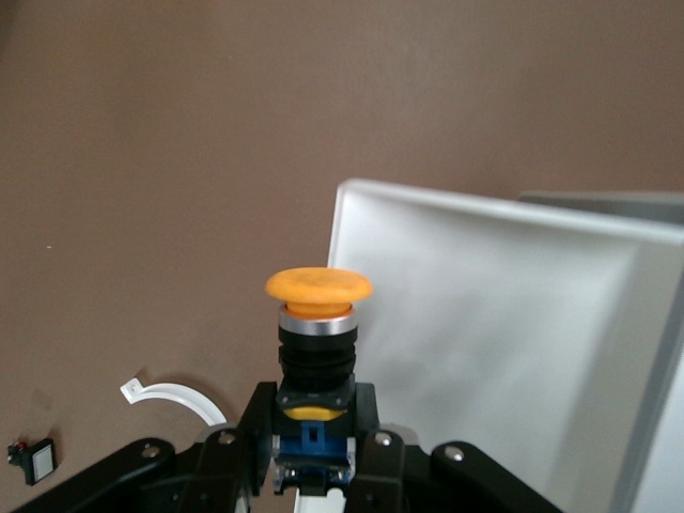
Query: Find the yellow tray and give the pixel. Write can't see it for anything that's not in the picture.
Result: can't see it
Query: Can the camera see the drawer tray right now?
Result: yep
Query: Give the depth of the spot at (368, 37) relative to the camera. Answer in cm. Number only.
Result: 41.3
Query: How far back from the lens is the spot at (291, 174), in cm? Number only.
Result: 45.3
